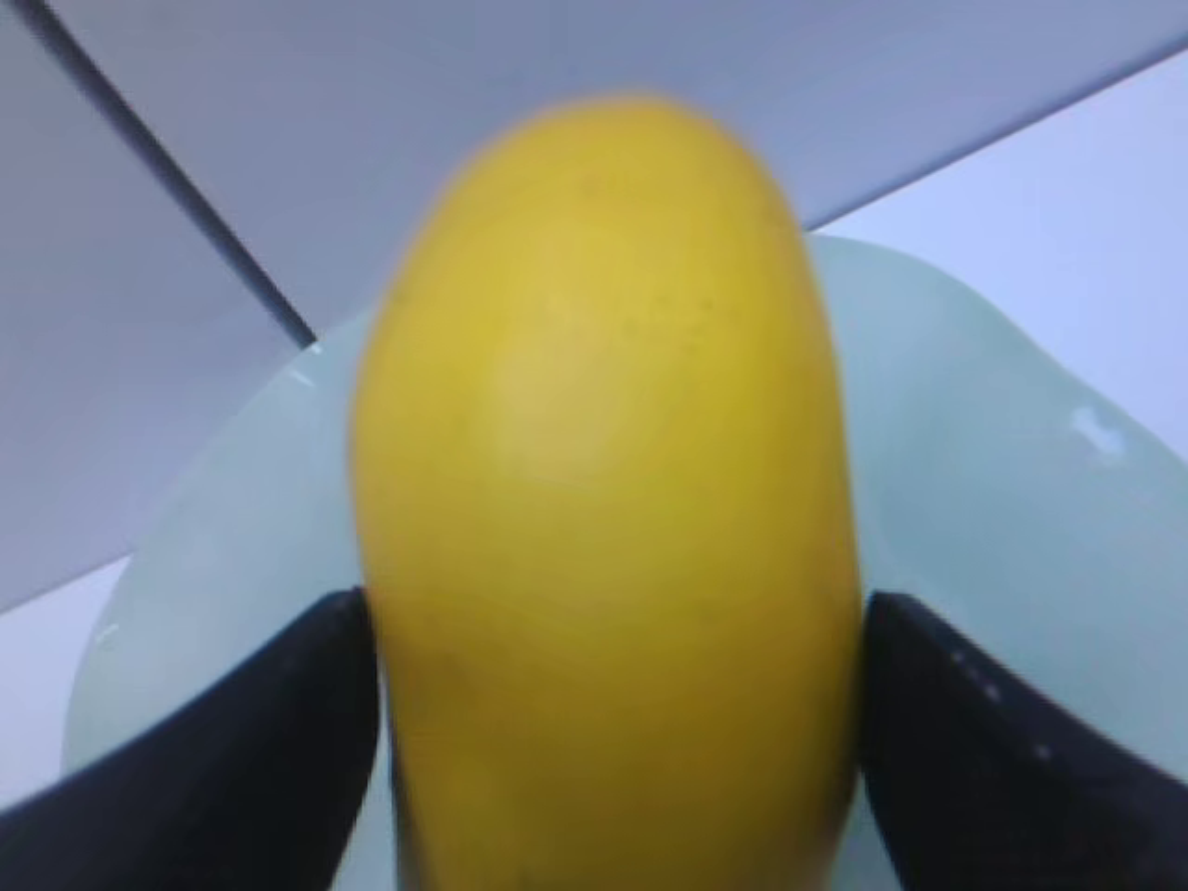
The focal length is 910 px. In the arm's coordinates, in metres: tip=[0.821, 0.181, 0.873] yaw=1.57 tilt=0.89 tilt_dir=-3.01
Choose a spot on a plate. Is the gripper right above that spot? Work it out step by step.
Plate: pixel (1016, 502)
Where the gripper would land: (611, 653)
Gap right in the image ≈ 0.069 m
Gap up in the image ≈ 0.040 m
Image right, in the arm's axes = (cos(yaw), sin(yaw)) = (cos(1.57), sin(1.57)) = (0.001, 1.000)
Image up, in the arm's axes = (-sin(yaw), cos(yaw)) = (-1.000, 0.001)
Move = gap right × image right + gap up × image up = 0.069 × (0.001, 1.000) + 0.040 × (-1.000, 0.001) = (-0.040, 0.069) m
Target = tip + move = (0.821, 0.181) + (-0.040, 0.069) = (0.781, 0.250) m
Distance to move = √((-0.040)² + 0.069²) = 0.080 m
Lined up (within 0.02 m)? 0.080 ≥ 0.02, so no
